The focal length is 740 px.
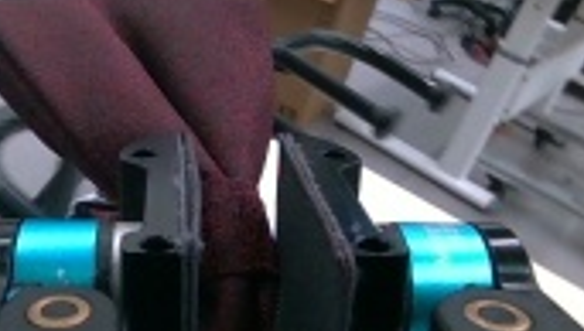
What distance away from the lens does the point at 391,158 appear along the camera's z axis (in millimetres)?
2170

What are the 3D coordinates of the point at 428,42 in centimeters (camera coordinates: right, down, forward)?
(53.6, -50.2, 315.8)

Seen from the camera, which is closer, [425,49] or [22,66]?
[22,66]

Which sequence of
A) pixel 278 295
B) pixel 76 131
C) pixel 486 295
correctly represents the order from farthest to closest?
pixel 76 131
pixel 278 295
pixel 486 295

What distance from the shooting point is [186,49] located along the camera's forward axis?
6.36 inches

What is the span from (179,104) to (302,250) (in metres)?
0.071

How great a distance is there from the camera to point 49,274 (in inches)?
3.22

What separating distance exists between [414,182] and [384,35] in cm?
113.8

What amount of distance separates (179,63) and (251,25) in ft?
0.075

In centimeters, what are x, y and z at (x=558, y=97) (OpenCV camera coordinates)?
(95.8, -25.3, 294.1)

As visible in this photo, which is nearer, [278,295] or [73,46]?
[278,295]

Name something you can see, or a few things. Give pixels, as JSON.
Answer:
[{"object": "dark maroon cloth", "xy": [138, 59]}]

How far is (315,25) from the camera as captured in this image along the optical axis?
196.0 cm

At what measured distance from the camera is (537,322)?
0.074 metres

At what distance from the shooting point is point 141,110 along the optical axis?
0.141 m

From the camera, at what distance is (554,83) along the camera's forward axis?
2406 millimetres

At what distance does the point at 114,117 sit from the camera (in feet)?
0.449
